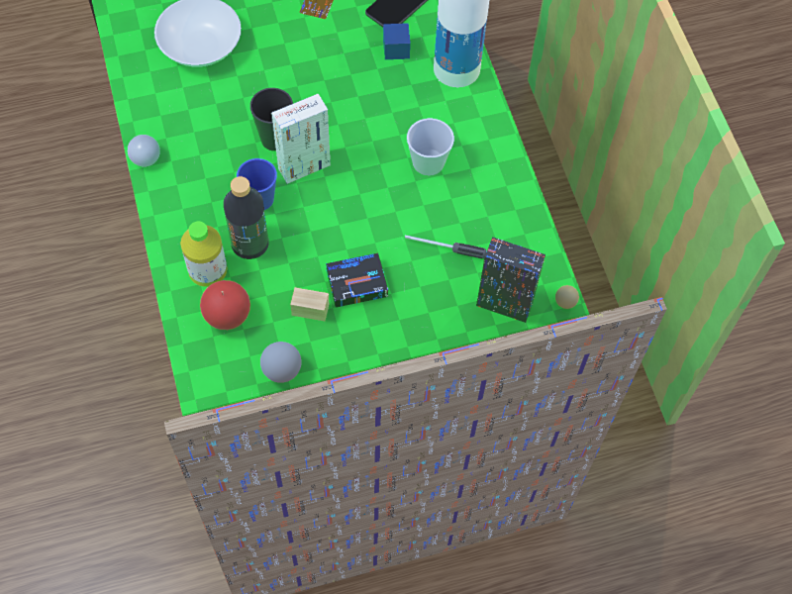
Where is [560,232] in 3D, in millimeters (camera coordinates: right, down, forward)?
(398, -156, 2997)

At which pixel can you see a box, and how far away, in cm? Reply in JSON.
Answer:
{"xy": [509, 279], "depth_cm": 199.1}

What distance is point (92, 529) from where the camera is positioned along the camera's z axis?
2643mm

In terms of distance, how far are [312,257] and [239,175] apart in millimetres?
189

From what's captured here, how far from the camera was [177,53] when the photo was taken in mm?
2329

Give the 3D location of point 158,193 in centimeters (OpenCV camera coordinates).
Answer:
(-42.0, -18.3, 220.0)

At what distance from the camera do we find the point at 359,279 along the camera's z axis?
210.0 centimetres

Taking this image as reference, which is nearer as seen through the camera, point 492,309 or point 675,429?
point 492,309

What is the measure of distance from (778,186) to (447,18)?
1268mm

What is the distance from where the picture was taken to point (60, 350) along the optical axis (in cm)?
282.9

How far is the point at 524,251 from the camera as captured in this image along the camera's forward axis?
1.96 meters

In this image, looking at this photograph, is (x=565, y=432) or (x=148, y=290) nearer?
(x=565, y=432)

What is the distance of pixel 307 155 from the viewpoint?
2.17 metres

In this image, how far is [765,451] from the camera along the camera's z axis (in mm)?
2753

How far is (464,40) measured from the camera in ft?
7.20

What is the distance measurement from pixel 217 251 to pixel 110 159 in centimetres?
113.5

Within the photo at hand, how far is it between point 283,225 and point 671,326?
902 mm

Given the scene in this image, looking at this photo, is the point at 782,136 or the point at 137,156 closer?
the point at 137,156

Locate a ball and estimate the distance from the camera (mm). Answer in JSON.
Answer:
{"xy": [566, 297], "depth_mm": 2081}
